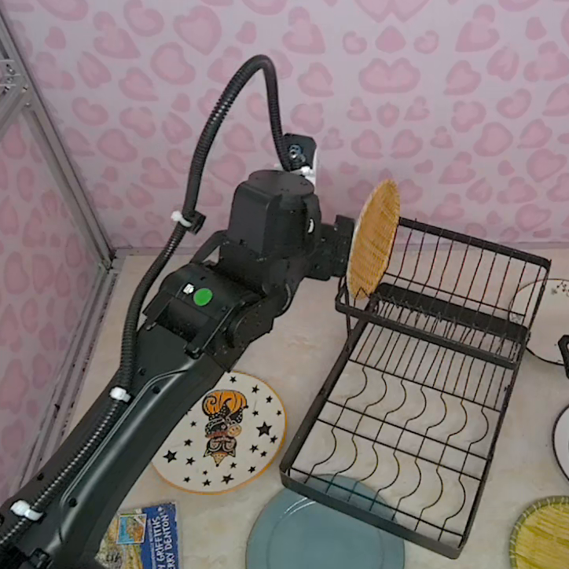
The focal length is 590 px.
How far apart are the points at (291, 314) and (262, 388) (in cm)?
18.0
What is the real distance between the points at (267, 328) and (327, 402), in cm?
49.1
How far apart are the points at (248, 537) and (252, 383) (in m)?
0.255
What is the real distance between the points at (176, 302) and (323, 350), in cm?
62.2
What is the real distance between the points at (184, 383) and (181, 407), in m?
0.027
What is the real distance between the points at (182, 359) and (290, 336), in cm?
64.6
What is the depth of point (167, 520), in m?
0.844
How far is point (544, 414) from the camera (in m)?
0.969
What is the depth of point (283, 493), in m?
0.882
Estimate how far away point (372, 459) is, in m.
0.913
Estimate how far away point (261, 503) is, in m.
0.888
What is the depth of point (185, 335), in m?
0.450
